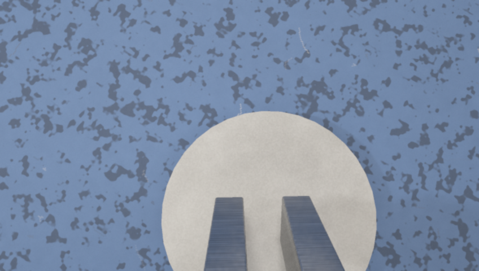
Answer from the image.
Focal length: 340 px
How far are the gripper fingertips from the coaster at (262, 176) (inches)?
The gap is 0.9 inches.
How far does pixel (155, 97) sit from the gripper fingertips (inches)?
I'd put it at 2.7 inches.
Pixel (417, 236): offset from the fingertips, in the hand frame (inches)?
Shift 2.6 inches to the right, 0.7 inches down and 0.5 inches forward.
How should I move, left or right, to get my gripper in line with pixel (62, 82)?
Pretty sure it's left.
